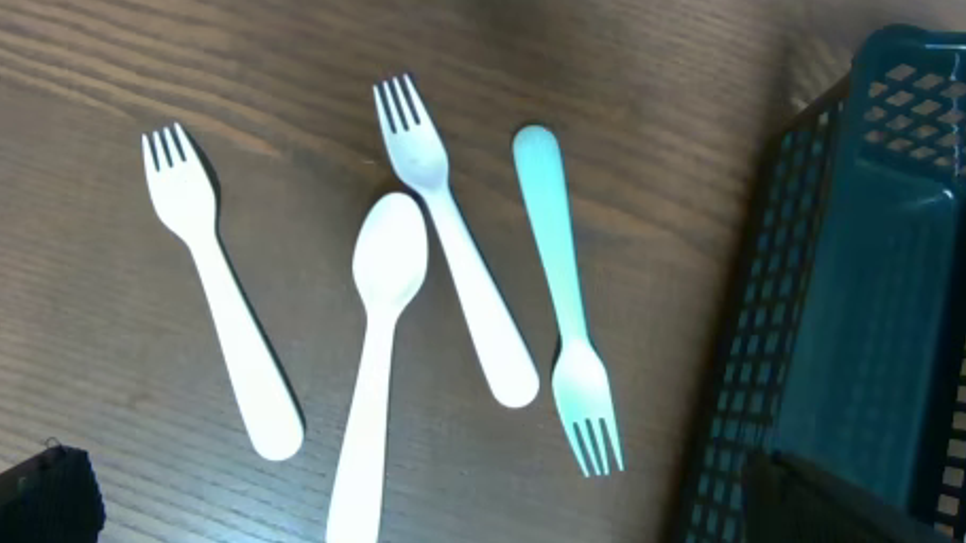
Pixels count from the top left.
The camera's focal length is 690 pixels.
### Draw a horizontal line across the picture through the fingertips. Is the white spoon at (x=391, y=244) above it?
Yes.

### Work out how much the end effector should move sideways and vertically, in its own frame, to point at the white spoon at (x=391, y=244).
It's 0.008 m to the left and 0.066 m down in the gripper's frame.

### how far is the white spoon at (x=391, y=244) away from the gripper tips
The gap is 0.218 m.

